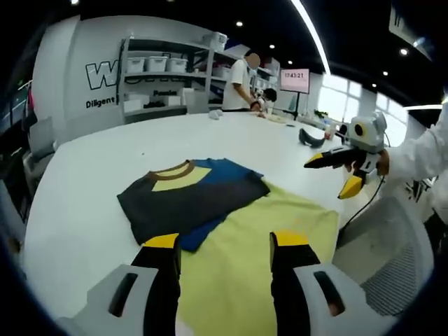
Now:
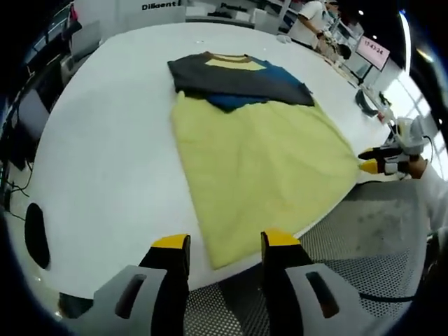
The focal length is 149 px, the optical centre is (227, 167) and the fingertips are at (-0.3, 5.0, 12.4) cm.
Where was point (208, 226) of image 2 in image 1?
out of view
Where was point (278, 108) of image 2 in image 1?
[240, 218]
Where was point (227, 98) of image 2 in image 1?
[188, 236]
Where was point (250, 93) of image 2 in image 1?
[207, 218]
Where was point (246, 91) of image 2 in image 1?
[202, 217]
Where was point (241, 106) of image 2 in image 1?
[205, 239]
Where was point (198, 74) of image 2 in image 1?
[150, 211]
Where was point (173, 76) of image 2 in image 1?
[128, 219]
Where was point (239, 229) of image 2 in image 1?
out of view
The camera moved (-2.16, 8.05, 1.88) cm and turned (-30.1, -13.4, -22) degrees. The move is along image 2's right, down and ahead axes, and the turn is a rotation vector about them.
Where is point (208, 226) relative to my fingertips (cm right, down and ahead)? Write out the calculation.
In image 1: out of view, so can't triangulate
Depth by eye ≈ 14.0 cm
Right of the camera ≈ -1.8 cm
Down from the camera ≈ 5.8 cm
From the fingertips = (right, down, depth) − fingertips = (-1.8, 5.8, 14.0) − (-0.3, 5.0, 12.4) = (-1.5, 0.8, 1.6) cm
If I closed now, would that point be between the fingertips? no
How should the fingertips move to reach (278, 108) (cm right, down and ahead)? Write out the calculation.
In image 1: (240, 218)
Lens distortion: too large to triangulate
Depth by eye ≈ 24.8 cm
Right of the camera ≈ 9.6 cm
Down from the camera ≈ -10.9 cm
From the fingertips = (right, down, depth) − fingertips = (9.6, -10.9, 24.8) − (-0.3, 5.0, 12.4) = (9.9, -15.9, 12.4) cm
If I closed now, would that point be between the fingertips? no
